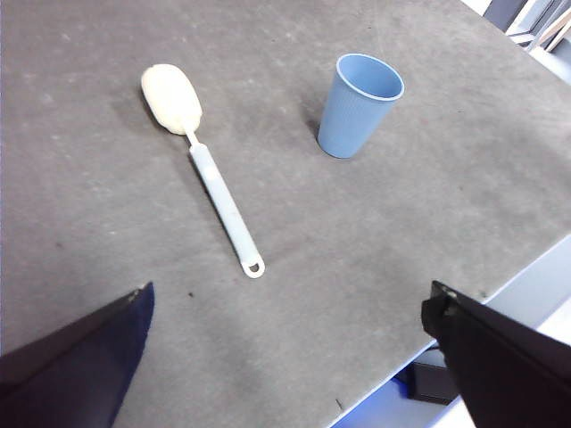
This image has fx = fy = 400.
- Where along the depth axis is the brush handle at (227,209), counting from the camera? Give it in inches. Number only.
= 16.1
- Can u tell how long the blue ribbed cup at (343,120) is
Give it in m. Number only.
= 0.121
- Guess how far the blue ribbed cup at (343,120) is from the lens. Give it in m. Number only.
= 0.472
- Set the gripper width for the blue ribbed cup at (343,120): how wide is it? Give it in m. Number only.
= 0.067
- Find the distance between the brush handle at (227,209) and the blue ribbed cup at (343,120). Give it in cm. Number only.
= 17.5
